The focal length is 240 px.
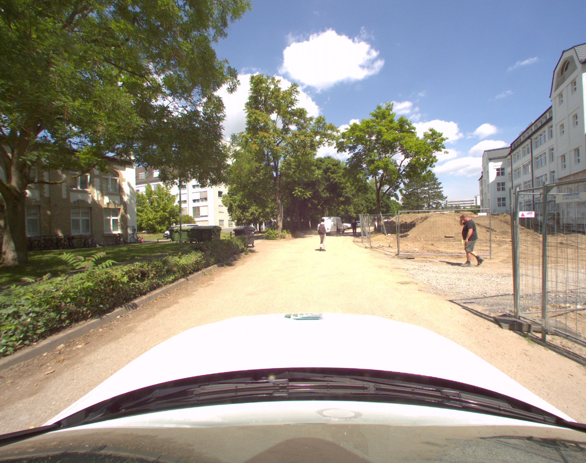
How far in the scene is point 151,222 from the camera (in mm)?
36125

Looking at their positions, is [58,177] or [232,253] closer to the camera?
[232,253]

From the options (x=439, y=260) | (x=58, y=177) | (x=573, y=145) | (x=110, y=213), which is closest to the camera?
(x=439, y=260)

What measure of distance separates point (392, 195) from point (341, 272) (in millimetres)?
19563

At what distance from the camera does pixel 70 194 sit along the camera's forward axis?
63.0 feet

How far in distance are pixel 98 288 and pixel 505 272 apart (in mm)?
9922

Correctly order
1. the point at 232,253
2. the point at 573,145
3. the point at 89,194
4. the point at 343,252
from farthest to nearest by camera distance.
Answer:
the point at 573,145 → the point at 89,194 → the point at 343,252 → the point at 232,253

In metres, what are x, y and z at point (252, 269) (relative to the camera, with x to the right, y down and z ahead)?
(-1.35, 1.27, 8.21)

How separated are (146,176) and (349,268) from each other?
6626cm

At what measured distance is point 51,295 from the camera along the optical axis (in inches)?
132

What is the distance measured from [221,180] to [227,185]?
1888mm

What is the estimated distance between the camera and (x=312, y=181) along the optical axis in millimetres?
25598

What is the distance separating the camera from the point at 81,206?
779 inches

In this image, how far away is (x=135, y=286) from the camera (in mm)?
4580

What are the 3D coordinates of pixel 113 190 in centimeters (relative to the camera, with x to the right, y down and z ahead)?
(-1641, -376, 2225)

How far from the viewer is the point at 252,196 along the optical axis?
21228 mm

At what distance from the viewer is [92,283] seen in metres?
3.60

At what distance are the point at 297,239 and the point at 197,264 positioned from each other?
48.1 feet

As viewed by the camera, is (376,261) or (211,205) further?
(211,205)

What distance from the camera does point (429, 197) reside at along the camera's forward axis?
69.1 m

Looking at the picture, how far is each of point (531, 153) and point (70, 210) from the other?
72.5 meters

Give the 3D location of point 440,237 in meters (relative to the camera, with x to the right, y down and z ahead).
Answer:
(11.12, 0.43, 17.38)

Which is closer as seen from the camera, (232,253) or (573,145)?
(232,253)
